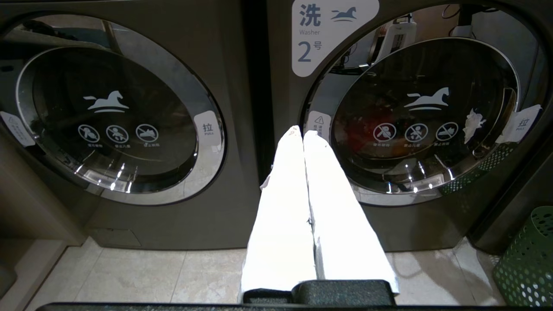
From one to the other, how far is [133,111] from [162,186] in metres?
0.261

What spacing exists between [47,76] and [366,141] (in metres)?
0.763

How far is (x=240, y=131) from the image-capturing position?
0.739m

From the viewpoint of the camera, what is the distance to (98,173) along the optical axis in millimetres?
833

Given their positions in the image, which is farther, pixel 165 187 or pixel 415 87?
pixel 165 187

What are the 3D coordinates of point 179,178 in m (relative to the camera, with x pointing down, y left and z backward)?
(0.061, 0.277, -0.836)

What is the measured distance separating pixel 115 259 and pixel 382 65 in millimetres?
1179

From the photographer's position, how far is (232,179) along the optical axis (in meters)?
0.846

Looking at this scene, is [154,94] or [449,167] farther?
[449,167]

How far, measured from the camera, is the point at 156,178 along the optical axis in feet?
2.800

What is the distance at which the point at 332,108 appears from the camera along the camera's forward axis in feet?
2.140

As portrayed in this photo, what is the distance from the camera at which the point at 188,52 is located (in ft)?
1.915

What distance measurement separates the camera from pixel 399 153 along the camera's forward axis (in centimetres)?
74.5

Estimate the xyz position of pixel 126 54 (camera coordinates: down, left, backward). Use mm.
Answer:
(-213, 304, -589)

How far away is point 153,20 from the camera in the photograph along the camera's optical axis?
1.763ft

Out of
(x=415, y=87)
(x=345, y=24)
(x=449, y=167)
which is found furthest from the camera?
(x=449, y=167)

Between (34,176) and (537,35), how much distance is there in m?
1.333

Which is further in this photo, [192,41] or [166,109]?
[166,109]

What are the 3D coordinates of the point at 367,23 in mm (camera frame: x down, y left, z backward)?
(-246, -172, -519)

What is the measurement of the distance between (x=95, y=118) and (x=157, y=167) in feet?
0.654

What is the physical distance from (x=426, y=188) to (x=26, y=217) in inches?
54.56

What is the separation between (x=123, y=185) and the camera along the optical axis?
857mm

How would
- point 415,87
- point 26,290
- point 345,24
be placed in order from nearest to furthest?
point 345,24 → point 415,87 → point 26,290
